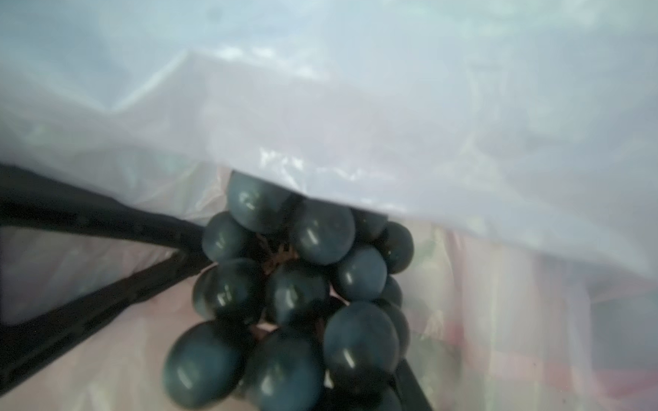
Operator: what depth is the surface at (134, 301) at
Roughly is fine.
Robot: 0.09 m
Operator: How far away does the surface at (102, 248) sit from the point where this was shot? Roughly is fine.
Robot: 0.09 m
Operator: The surface at (327, 331) nearer to the lens than the surface at (166, 272)? True or false?
Robot: True
